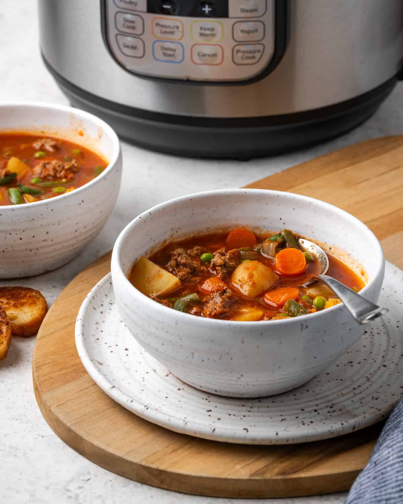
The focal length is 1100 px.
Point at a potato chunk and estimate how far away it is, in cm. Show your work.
Pixel: (152, 279)
Endpoints: (131, 270), (178, 288)
Apparent span = sqrt((178 - 131)**2 + (288 - 270)**2) = 50 px
Real span ~ 3.1 cm
Distance = focal length * real span / apparent span = 1100 * 3.1 / 50 = 68.2 cm
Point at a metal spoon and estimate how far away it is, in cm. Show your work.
Pixel: (341, 290)
Endpoints: (298, 240), (372, 319)
Apparent span = sqrt((372 - 298)**2 + (319 - 240)**2) = 108 px
Real span ~ 5.9 cm
Distance = focal length * real span / apparent span = 1100 * 5.9 / 108 = 60.1 cm
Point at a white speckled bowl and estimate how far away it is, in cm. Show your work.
Pixel: (238, 340)
Endpoints: (117, 302), (379, 290)
Apparent span = sqrt((379 - 117)**2 + (302 - 290)**2) = 262 px
Real span ~ 14.7 cm
Distance = focal length * real span / apparent span = 1100 * 14.7 / 262 = 61.7 cm
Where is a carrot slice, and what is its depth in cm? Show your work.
Pixel: (280, 295)
Endpoints: (264, 300), (298, 291)
Apparent span = sqrt((298 - 264)**2 + (300 - 291)**2) = 35 px
Real span ~ 2.1 cm
Distance = focal length * real span / apparent span = 1100 * 2.1 / 35 = 66.0 cm
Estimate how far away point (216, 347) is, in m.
0.597
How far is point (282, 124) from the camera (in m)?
0.894
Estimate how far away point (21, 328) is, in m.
0.725
